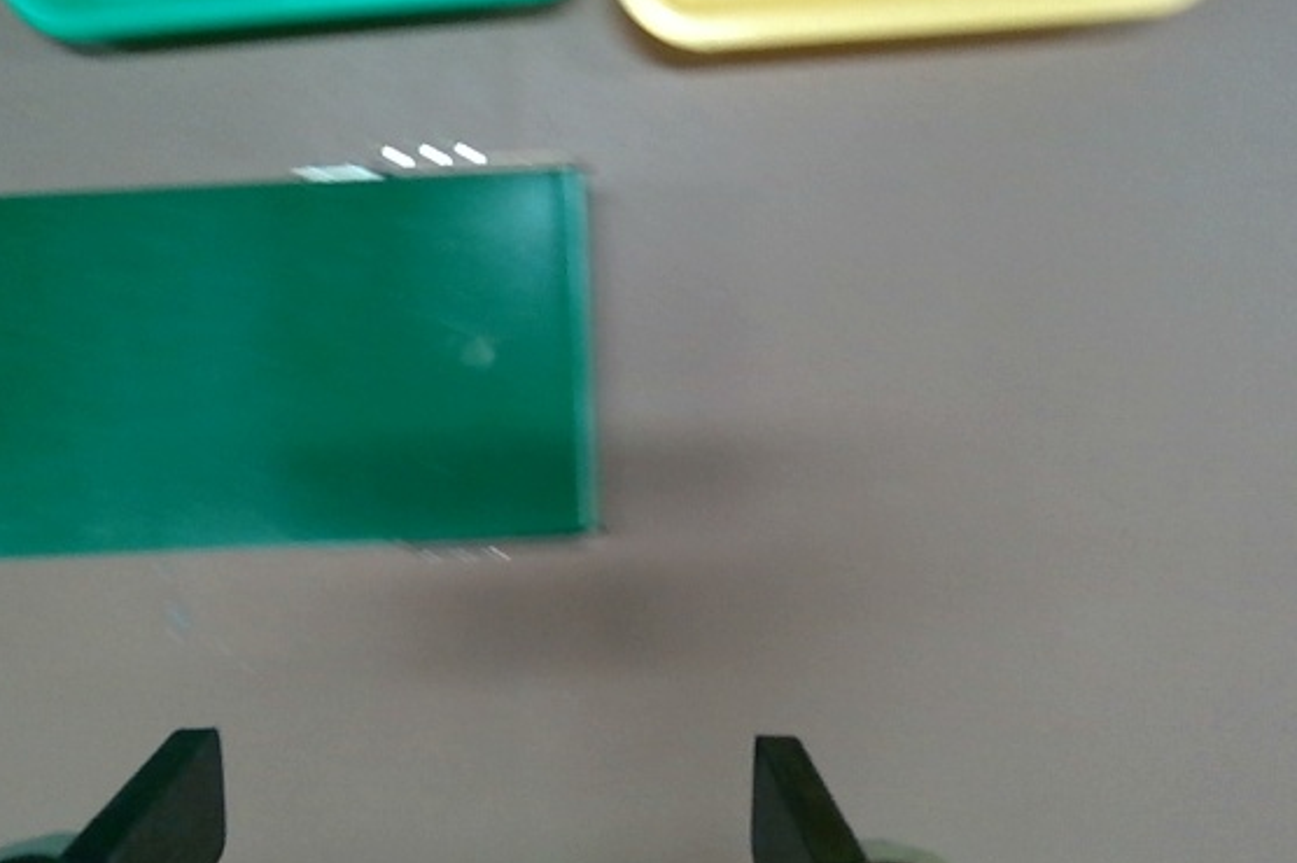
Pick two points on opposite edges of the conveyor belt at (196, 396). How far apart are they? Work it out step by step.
Physical span ≈ 14.5 cm
Endpoints: (189, 188), (202, 545)
Span in the image = √((202 - 189)² + (545 - 188)²) = 357 px
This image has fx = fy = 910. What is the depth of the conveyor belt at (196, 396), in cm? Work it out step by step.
Distance = focal length × physical span / span in the image = 910 × 14.5 / 357 = 37.0 cm
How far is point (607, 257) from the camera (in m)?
0.427
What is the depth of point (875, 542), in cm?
45.6
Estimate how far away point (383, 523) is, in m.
0.377
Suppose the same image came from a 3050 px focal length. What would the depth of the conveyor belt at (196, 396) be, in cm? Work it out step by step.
Distance = focal length × physical span / span in the image = 3050 × 14.5 / 357 = 123.9 cm
